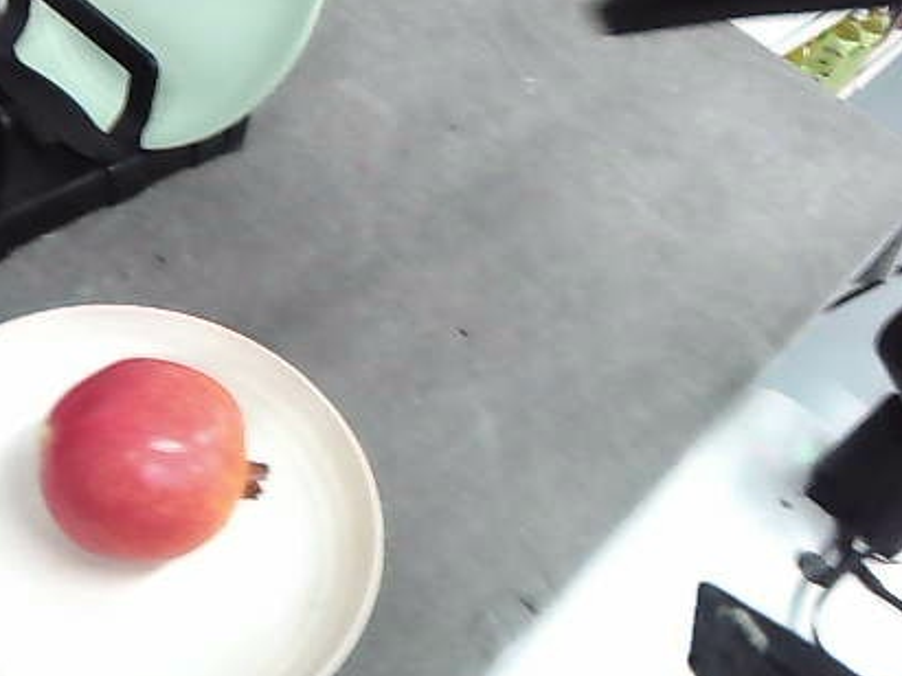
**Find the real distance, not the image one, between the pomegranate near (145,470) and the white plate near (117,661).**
Just about 7.7 centimeters.

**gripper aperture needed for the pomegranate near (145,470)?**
About 8.0 centimeters.

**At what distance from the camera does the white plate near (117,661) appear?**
I'd estimate 37.8 centimeters.

